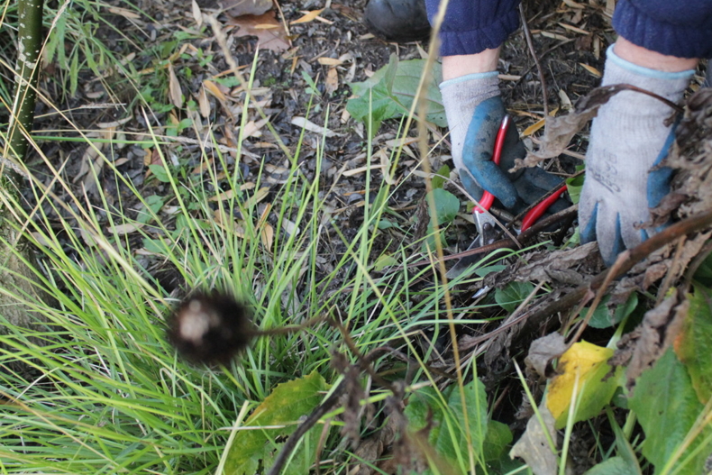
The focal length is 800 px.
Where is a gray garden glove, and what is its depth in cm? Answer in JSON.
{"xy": [627, 156], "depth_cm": 75.7}
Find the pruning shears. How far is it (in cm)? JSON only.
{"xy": [489, 219], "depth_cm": 91.3}
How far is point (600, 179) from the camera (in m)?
0.79
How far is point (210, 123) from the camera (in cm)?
109.4
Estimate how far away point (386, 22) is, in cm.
116.6
